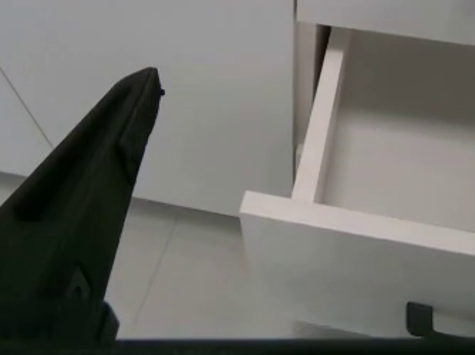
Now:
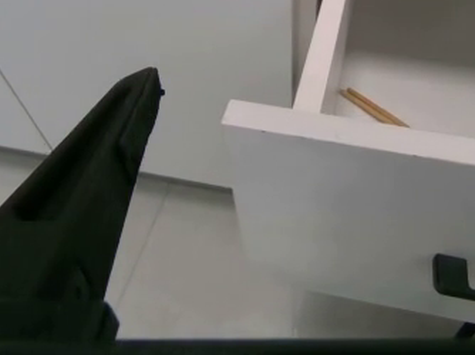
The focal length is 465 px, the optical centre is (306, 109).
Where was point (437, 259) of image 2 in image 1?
[408, 306]
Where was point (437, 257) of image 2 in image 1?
[408, 305]
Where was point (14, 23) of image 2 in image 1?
[48, 83]
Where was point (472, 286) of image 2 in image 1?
[436, 328]
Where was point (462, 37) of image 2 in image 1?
[443, 93]
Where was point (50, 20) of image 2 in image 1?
[80, 82]
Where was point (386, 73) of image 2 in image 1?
[374, 127]
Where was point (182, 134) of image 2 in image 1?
[193, 174]
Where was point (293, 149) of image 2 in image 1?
[295, 231]
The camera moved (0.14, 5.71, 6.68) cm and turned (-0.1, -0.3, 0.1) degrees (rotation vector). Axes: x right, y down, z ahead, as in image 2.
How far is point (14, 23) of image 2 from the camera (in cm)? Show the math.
Same point in image 1: (48, 83)
Lens distortion: small
Corrected for the turn = (48, 83) rotated by (0.1, 0.3, -0.1) degrees = (51, 83)
Disparity in y = 83 - 23 = 60 px
Pixels from centre = 83 - 109 = -26 px
Depth = (focal length * move down - pixels from centre * move ahead) / disparity = (465 * 5.71 - (-26) * 6.68) / 60 = (2655.15 - (-173.68)) / 60 = 2828.83 / 60 = 47.1 cm
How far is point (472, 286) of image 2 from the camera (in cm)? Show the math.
Same point in image 1: (436, 328)
Lens distortion: small
Corrected for the turn = (436, 328) rotated by (0.1, 0.3, -0.1) degrees = (439, 327)
Disparity in y = 327 - 286 = 41 px
Pixels from centre = 327 - 109 = 218 px
Depth = (focal length * move down - pixels from centre * move ahead) / disparity = (465 * 5.71 - 218 * 6.68) / 41 = (2655.15 - 1456.24) / 41 = 1198.91 / 41 = 29.2 cm
